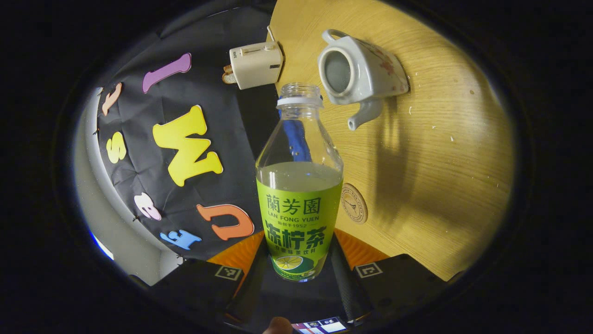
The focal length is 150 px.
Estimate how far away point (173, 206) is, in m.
0.630
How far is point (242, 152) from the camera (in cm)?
62.9
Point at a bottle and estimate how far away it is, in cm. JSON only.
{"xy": [299, 194], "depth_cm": 7.9}
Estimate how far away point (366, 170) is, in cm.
21.3
